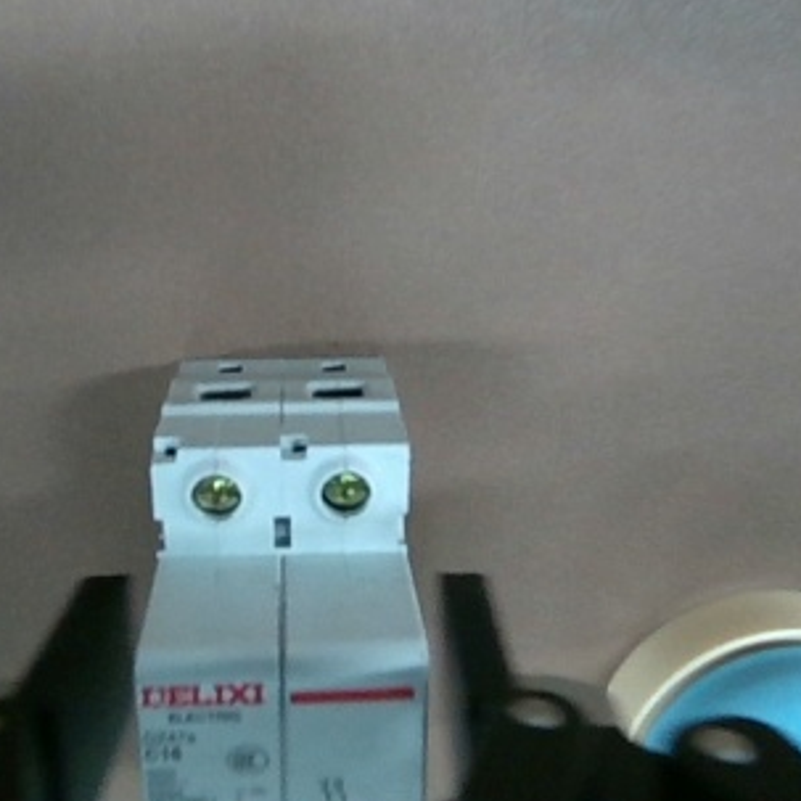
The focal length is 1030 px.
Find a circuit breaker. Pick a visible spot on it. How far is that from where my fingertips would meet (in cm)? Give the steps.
Where the fingertips would meet: at (282, 625), depth ~ 16.4 cm
Circuit breaker: at (289, 635), depth ~ 12.8 cm
Forward = object depth - fingertip depth = 12.8 - 16.4 = -3.6 cm
Right of the fingertips ~ 0.3 cm
Down from the fingertips ~ -1.2 cm
Distance = sqrt(forward**2 + right**2 + down**2) = sqrt((-3.6)**2 + 0.3**2 + (-1.2)**2) = 3.8 cm
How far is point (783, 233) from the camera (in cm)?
17.8
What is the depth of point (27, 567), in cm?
18.6
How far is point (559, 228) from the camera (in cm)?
17.6
